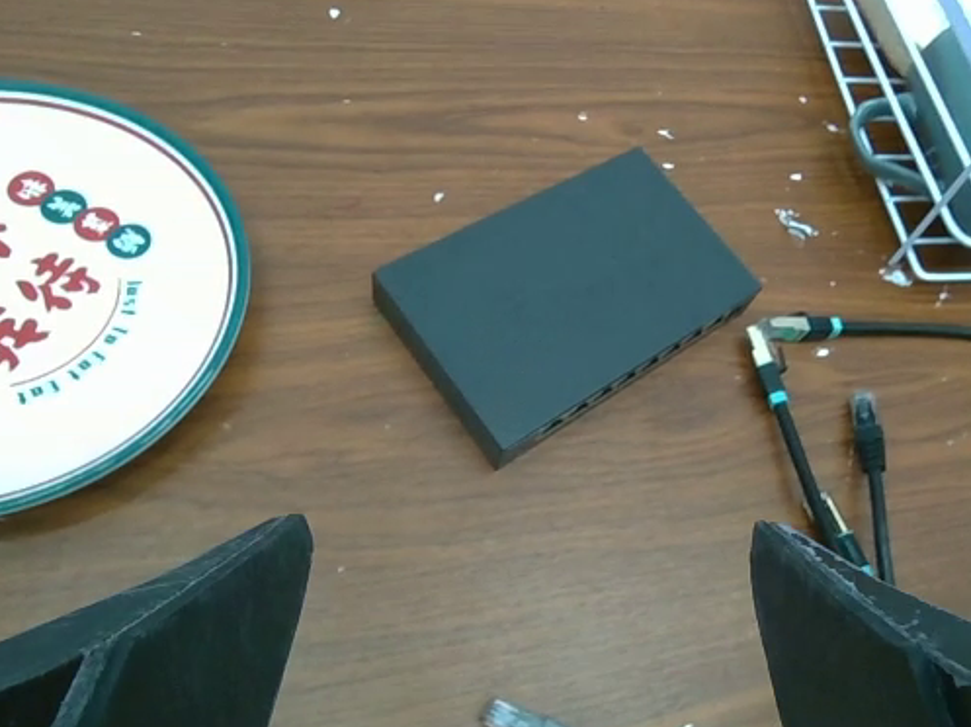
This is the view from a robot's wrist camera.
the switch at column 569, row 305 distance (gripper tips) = 20.9 cm
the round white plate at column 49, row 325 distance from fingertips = 26.5 cm
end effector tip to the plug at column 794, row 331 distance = 27.7 cm
